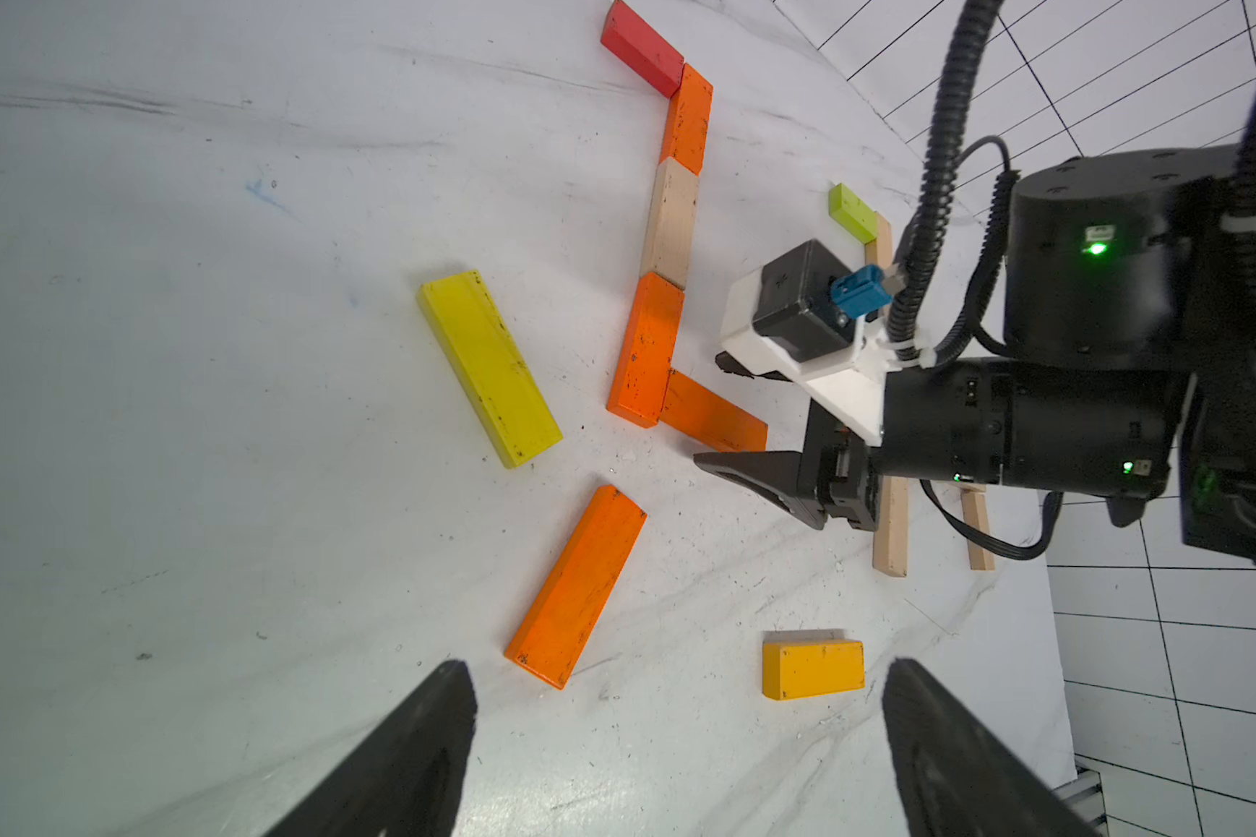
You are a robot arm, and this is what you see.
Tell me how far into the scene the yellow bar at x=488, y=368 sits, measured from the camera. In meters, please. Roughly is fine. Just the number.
0.23
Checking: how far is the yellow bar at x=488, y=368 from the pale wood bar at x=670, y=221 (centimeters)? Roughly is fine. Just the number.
16
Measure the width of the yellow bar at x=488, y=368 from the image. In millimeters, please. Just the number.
30
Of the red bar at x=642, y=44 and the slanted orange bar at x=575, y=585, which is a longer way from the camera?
red bar
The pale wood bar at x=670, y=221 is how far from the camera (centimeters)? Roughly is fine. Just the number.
32
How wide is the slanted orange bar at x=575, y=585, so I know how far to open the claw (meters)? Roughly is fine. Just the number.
0.03
